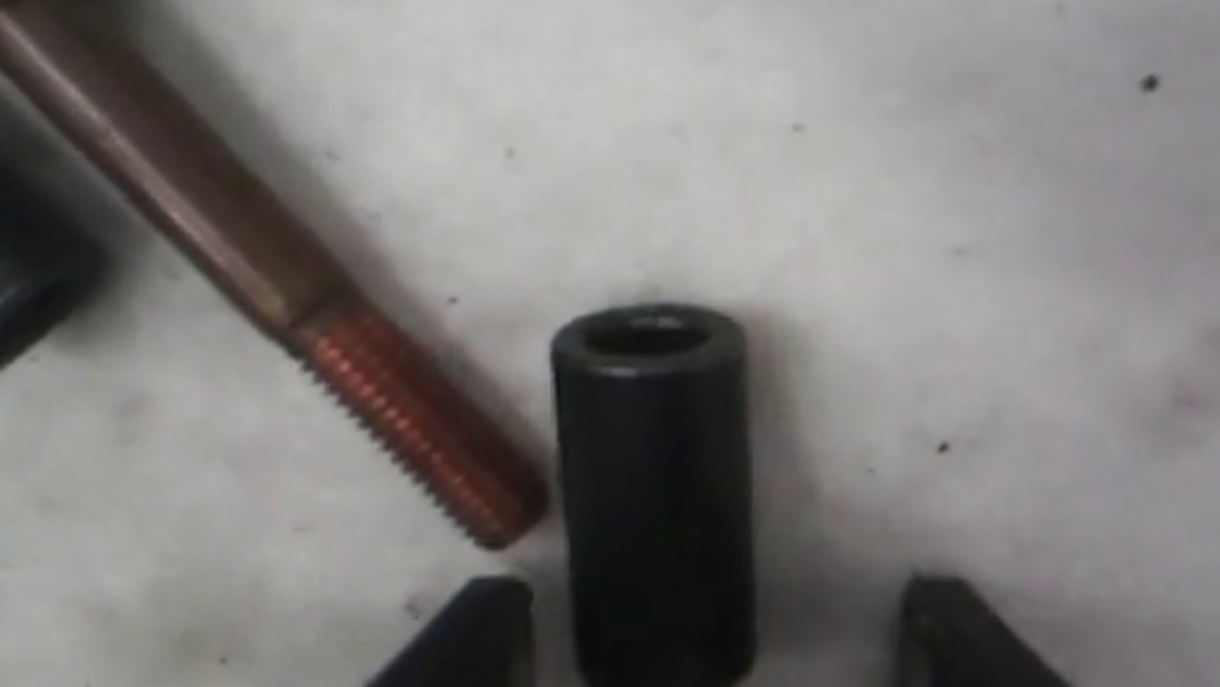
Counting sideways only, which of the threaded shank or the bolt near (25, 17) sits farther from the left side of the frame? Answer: the threaded shank
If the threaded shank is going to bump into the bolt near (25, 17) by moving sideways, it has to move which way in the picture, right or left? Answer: left
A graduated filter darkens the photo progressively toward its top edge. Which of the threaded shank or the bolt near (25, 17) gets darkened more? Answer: the bolt
